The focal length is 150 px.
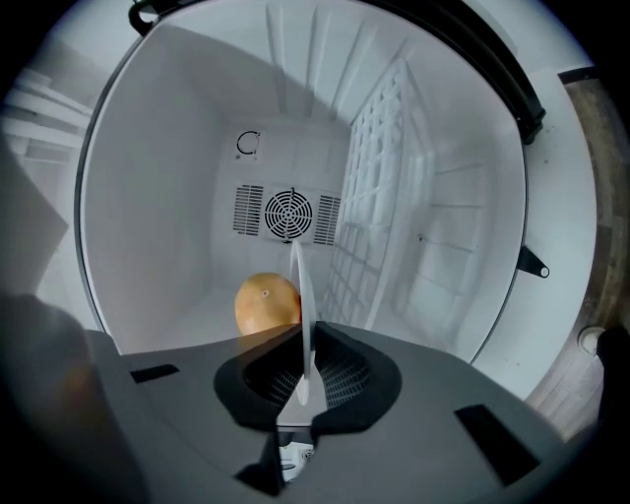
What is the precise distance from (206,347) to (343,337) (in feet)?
0.253

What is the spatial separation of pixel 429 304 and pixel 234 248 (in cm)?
35.8

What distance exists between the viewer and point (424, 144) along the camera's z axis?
0.633ft

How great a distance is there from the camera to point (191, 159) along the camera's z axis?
14.8cm

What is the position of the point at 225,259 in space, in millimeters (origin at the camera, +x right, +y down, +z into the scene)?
(-168, 18, 256)

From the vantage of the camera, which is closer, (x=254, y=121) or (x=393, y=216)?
(x=393, y=216)

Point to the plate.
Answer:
(302, 294)

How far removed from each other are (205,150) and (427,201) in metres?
0.381

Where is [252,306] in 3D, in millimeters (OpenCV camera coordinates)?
(-50, 46, 110)

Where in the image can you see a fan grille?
(288, 212)

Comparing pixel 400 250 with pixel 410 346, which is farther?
pixel 400 250

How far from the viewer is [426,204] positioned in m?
0.228

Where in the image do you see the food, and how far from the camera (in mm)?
(266, 303), 109 mm

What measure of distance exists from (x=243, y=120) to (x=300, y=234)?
0.234 metres

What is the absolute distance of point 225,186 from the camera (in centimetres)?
22.7

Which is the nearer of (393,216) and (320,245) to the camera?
(393,216)

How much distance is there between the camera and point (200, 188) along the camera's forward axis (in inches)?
7.28

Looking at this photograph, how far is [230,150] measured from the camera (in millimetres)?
212

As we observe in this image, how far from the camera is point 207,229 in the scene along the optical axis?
0.225 metres

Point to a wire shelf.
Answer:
(384,207)

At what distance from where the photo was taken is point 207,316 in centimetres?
19.0
